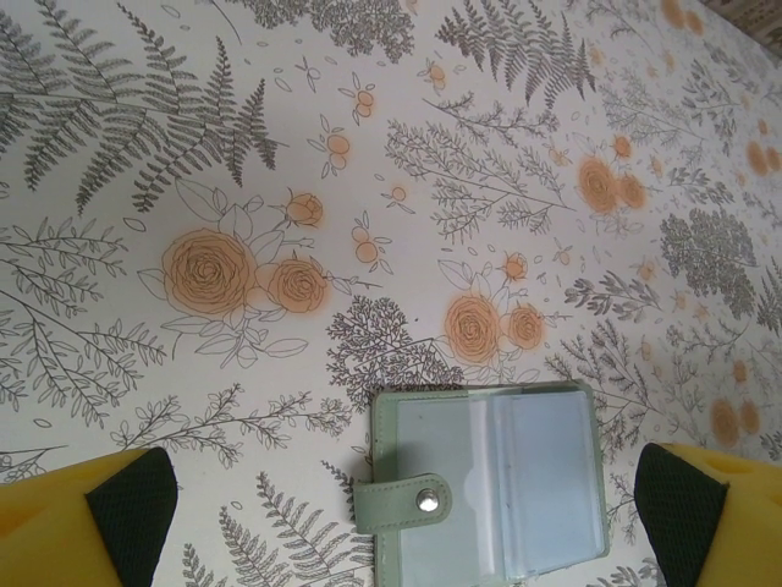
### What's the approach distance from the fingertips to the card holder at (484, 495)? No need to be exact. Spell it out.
Eleven centimetres

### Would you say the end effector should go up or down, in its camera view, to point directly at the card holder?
Down

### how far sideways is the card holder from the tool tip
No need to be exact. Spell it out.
Right five centimetres

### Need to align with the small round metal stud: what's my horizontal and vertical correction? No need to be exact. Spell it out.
Right one centimetre, down eleven centimetres

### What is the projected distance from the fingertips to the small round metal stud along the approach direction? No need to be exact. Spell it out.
Eight centimetres

